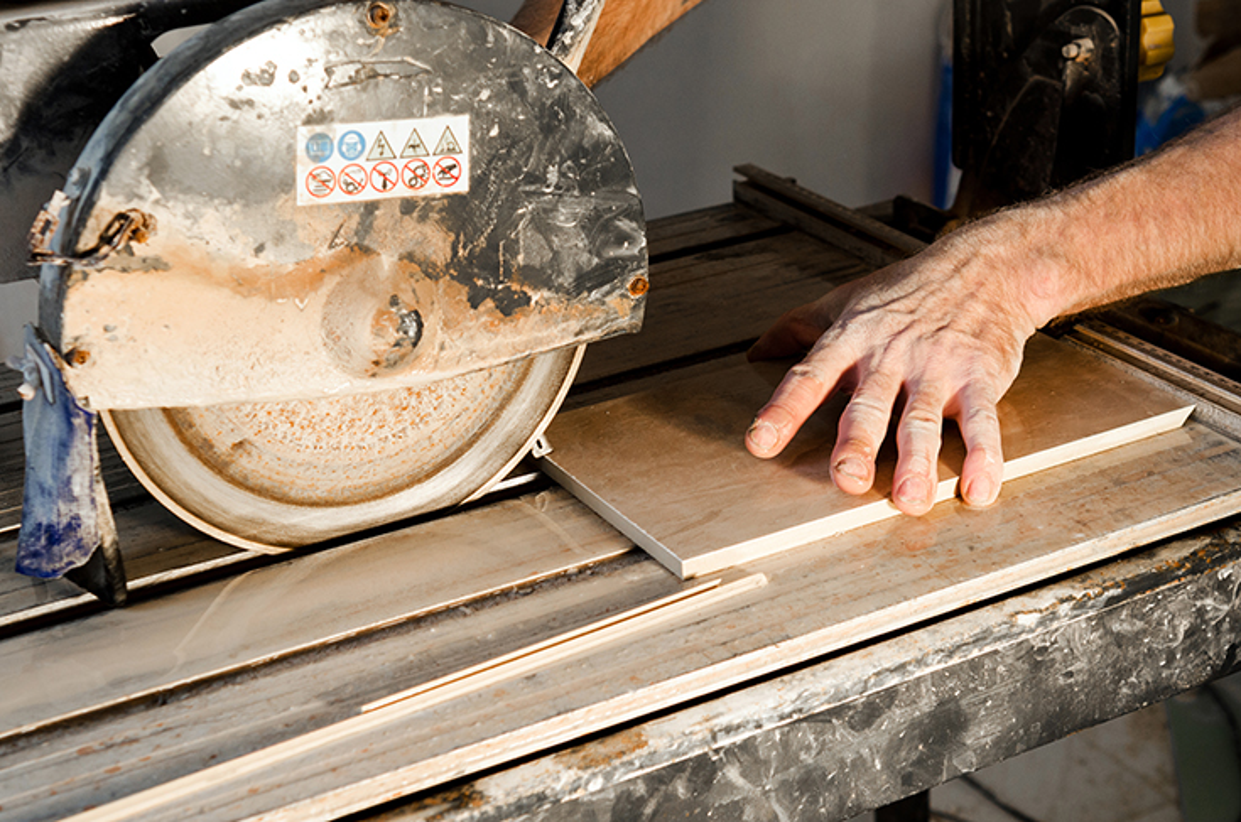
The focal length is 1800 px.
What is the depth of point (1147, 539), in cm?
113.3
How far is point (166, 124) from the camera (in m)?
0.966
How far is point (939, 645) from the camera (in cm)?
105.9
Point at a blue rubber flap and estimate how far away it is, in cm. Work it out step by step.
Pixel: (58, 471)
Edge pixels: (34, 329), (65, 569)
Span in pixels = √((65 − 34)² + (569 − 329)²) = 242 px
True span ≈ 14.0 cm
Distance from the camera = focal length × true span ÷ span in pixels = 1800 × 14.0 ÷ 242 = 104.1 cm
